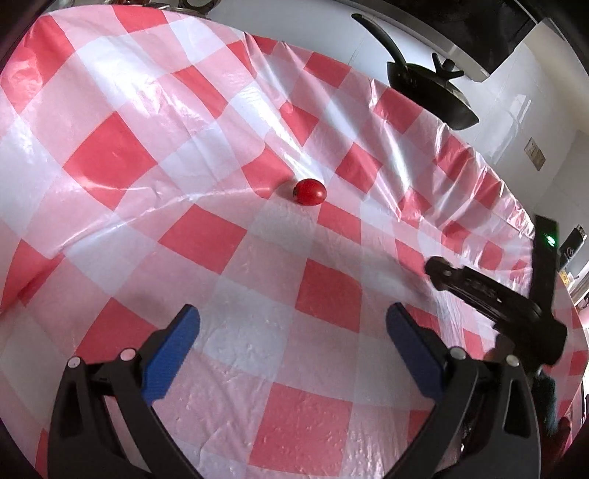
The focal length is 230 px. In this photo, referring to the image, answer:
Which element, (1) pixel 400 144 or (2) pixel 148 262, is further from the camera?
(1) pixel 400 144

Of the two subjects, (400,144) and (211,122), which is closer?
(211,122)

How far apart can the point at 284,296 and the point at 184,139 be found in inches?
5.54

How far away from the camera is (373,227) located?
286mm

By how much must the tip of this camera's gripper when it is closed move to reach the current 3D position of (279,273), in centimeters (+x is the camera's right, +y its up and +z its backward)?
(-1.1, 1.1, -4.5)

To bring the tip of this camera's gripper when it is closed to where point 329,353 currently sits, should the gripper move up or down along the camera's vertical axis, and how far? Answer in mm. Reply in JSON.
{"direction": "down", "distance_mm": 41}

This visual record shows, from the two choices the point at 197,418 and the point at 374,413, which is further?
the point at 374,413

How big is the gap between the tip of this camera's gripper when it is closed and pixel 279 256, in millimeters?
62

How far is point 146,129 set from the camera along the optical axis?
117 millimetres

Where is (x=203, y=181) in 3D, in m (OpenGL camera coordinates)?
(-0.080, 0.055, -0.185)

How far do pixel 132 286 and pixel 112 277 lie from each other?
0.057 feet

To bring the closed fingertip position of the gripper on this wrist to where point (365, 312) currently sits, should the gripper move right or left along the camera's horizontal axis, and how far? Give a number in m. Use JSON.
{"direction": "right", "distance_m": 0.062}

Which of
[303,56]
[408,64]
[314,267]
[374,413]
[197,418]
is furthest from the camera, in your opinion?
[408,64]

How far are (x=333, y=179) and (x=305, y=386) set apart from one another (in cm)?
26.2

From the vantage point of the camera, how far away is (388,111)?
0.252 metres

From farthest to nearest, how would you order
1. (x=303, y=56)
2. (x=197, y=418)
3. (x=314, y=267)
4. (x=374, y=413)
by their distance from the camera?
(x=303, y=56) > (x=314, y=267) > (x=374, y=413) > (x=197, y=418)

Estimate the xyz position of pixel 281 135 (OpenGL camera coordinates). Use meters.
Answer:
(-0.014, 0.128, -0.249)

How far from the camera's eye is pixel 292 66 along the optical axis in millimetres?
243

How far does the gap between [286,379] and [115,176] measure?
0.178 meters

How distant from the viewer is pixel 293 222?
227 millimetres

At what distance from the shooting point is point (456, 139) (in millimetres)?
238

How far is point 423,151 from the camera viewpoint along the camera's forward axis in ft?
0.876

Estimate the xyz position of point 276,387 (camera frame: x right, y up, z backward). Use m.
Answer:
(-0.010, -0.084, -0.113)

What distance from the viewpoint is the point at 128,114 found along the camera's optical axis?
10.0 centimetres

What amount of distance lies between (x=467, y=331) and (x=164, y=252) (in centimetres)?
34.8

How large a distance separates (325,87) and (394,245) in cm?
23.3

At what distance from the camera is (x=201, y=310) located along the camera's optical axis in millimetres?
130
